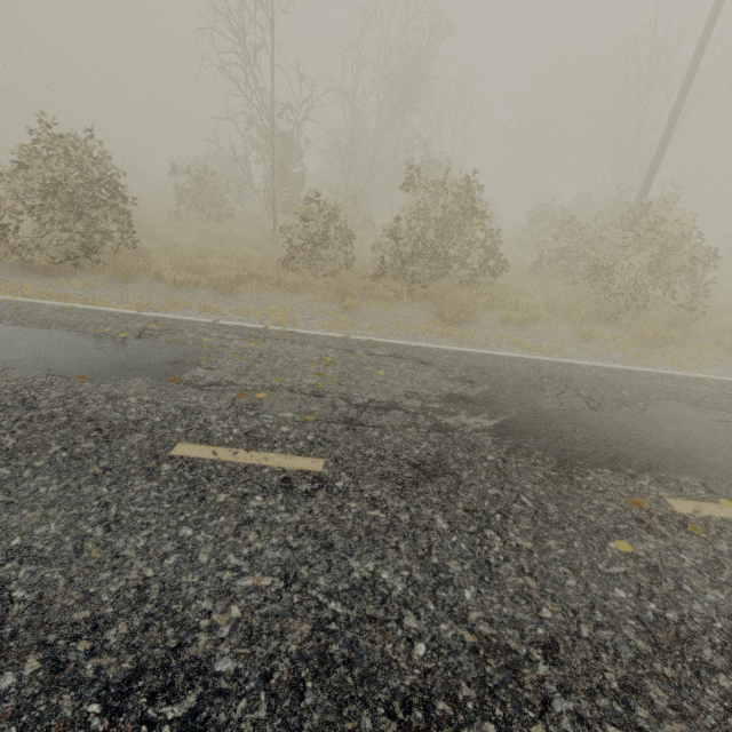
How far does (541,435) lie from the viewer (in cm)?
450

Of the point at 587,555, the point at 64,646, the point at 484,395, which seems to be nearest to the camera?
the point at 64,646

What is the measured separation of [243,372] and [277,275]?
5.47 m

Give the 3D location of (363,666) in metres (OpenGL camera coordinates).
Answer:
(-0.02, -1.82, -2.22)

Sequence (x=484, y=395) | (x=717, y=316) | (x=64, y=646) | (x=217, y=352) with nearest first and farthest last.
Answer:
(x=64, y=646), (x=484, y=395), (x=217, y=352), (x=717, y=316)

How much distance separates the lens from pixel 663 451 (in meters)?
4.45

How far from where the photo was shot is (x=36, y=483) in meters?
3.14

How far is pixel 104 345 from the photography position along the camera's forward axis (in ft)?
18.0

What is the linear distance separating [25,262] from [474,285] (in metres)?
11.8

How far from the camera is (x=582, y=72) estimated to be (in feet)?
112

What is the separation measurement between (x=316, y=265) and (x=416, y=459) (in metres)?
8.57

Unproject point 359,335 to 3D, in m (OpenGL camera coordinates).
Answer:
(-0.13, 0.60, -7.29)

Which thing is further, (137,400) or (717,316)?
(717,316)

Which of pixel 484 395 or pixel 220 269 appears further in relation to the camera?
pixel 220 269

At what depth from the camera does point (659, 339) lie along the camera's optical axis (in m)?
8.39

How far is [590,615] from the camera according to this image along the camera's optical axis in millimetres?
2609

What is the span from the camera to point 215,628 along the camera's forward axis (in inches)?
91.4

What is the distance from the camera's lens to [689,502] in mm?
3691

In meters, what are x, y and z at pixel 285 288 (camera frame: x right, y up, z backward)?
(-2.10, 2.01, -9.53)

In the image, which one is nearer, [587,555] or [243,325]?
[587,555]

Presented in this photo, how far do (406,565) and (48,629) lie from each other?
2322mm

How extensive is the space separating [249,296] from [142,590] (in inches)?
288
